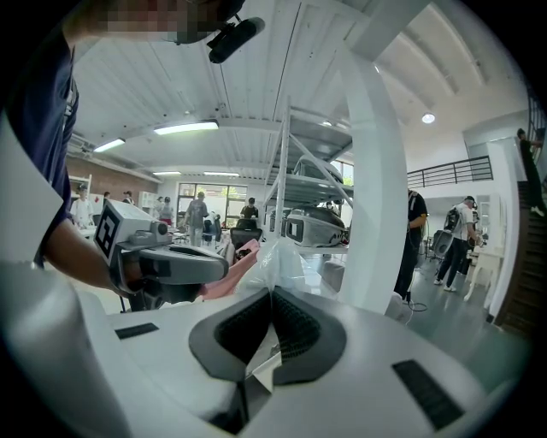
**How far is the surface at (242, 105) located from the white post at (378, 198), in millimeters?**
Approx. 2104 mm.

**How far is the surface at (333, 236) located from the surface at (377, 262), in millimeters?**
Approx. 334 mm.

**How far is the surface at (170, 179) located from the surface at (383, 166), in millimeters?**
Approx. 5612 mm.

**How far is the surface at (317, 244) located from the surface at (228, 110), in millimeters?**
Approx. 2242 mm.

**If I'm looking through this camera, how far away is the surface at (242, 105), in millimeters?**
Approx. 1495 mm.

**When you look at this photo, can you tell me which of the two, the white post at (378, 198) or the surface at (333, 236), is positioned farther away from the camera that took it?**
The surface at (333, 236).

